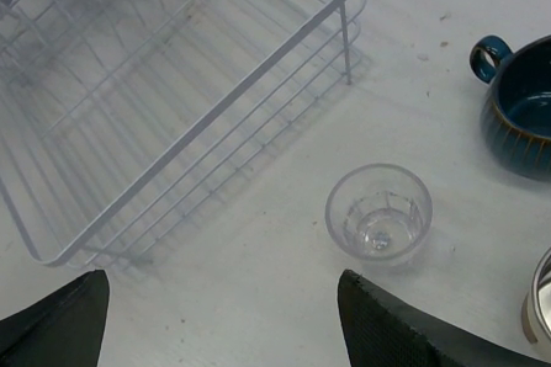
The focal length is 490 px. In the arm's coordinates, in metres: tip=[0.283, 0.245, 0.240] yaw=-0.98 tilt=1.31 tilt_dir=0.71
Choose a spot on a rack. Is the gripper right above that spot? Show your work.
Rack: at (160, 43)
Where the gripper would land: (350, 358)
Error right in the picture: about -0.166 m
Error up in the picture: about 0.334 m
Picture right, in the arm's axes = (cos(yaw), sin(yaw)) = (cos(-0.98), sin(-0.98)) = (0.557, -0.830)
Picture up, in the arm's axes = (-sin(yaw), cos(yaw)) = (0.830, 0.557)
Move = error right * picture right + error up * picture up = -0.166 * (0.557, -0.830) + 0.334 * (0.830, 0.557) = (0.185, 0.324) m
Goal = tip + move = (0.283, 0.245) + (0.185, 0.324) = (0.468, 0.569) m
Length of the move = sqrt(0.185^2 + 0.324^2) = 0.373 m
Lined up (within 0.02 m)? 0.373 >= 0.02, so no
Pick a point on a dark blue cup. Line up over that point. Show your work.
Dark blue cup: at (544, 120)
Where the gripper would land: (350, 358)
Error right in the picture: about 0.153 m
Error up in the picture: about 0.155 m
Picture right, in the arm's axes = (cos(yaw), sin(yaw)) = (cos(-0.98), sin(-0.98)) = (0.557, -0.830)
Picture up, in the arm's axes = (-sin(yaw), cos(yaw)) = (0.830, 0.557)
Move = error right * picture right + error up * picture up = 0.153 * (0.557, -0.830) + 0.155 * (0.830, 0.557) = (0.214, -0.041) m
Goal = tip + move = (0.283, 0.245) + (0.214, -0.041) = (0.497, 0.204) m
Length of the move = sqrt(0.214^2 + (-0.041)^2) = 0.218 m
Lined up before the move (within 0.02 m)? 0.218 >= 0.02, so no
